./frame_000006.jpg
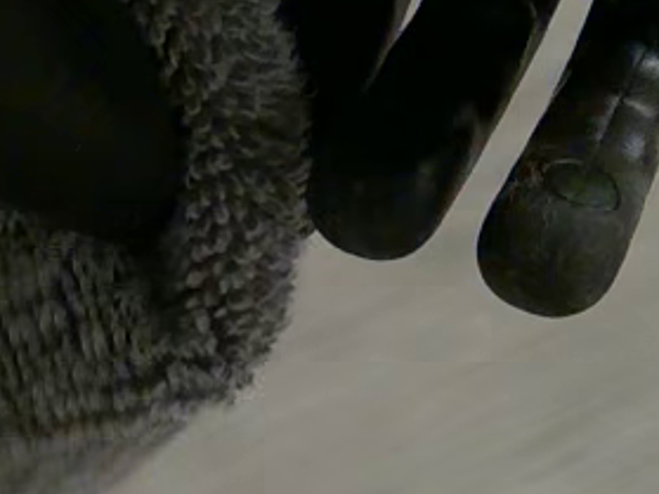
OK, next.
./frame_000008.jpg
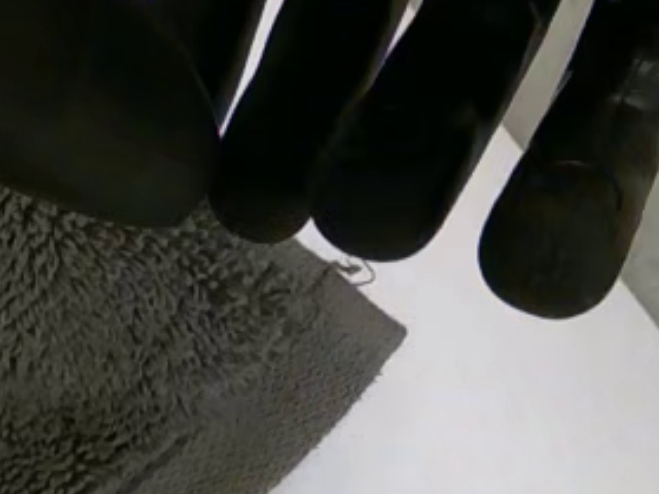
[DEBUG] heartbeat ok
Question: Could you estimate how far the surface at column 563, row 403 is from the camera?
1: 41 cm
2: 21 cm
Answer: 1

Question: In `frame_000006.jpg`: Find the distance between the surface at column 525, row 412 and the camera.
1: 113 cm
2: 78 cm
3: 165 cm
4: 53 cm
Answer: 4

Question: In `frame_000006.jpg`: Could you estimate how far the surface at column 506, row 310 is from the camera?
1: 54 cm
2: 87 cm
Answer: 1

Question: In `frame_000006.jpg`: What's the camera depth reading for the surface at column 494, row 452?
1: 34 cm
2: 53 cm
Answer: 2

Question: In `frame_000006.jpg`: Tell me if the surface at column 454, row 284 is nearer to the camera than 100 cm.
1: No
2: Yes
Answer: 2

